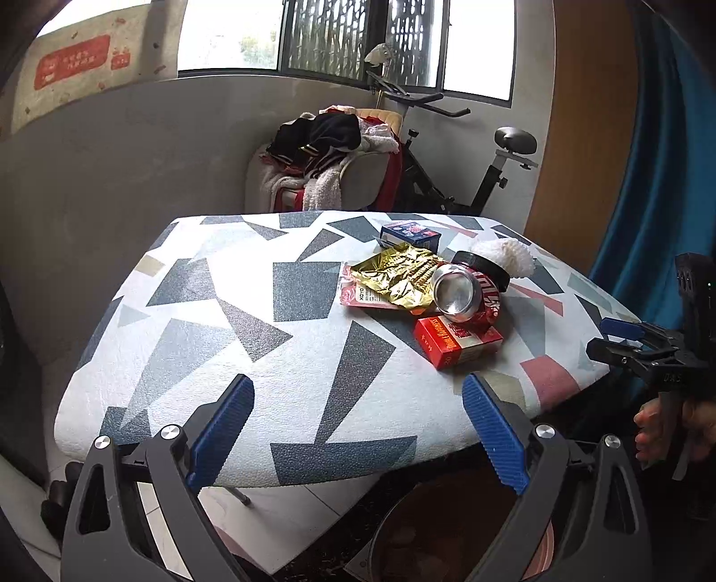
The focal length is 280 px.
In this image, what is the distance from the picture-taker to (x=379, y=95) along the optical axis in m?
1.45

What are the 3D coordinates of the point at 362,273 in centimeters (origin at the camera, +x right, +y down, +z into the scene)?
(0.9, -3.4, 37.3)

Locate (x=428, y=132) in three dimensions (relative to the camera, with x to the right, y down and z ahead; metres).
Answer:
(0.431, -0.984, 1.388)

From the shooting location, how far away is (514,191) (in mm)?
1173

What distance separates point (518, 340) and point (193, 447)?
14.22 inches

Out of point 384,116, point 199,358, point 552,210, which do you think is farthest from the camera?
point 384,116

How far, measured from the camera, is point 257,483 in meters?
0.17

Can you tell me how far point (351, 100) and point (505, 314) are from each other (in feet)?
5.26

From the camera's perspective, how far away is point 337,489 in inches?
22.04

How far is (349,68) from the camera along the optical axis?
1371 mm

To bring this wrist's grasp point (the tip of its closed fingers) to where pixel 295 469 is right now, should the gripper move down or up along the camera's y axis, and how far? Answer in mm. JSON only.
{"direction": "down", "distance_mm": 98}

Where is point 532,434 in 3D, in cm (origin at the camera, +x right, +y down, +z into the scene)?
(5.6, 4.3, 6.6)

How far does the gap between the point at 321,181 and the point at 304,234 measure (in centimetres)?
47.1

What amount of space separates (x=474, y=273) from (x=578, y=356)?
201 mm

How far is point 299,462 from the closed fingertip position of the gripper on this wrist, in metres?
0.12

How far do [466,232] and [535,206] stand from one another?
36.7cm

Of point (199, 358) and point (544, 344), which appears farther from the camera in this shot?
point (544, 344)

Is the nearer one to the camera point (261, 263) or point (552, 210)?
point (261, 263)

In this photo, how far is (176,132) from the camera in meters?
0.80

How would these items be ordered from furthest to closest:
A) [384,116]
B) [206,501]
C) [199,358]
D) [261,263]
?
[384,116]
[206,501]
[261,263]
[199,358]

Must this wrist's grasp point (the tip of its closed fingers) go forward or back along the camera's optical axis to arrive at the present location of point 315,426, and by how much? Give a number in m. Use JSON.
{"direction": "forward", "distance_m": 0.079}

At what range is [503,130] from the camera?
936mm

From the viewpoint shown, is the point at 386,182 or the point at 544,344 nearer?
the point at 544,344

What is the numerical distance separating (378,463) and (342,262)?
0.32 meters

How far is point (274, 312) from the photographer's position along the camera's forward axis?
326mm

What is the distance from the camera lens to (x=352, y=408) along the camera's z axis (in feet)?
0.75

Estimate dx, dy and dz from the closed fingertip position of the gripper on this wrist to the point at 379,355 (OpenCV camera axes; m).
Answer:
(0.025, 0.025, 0.153)
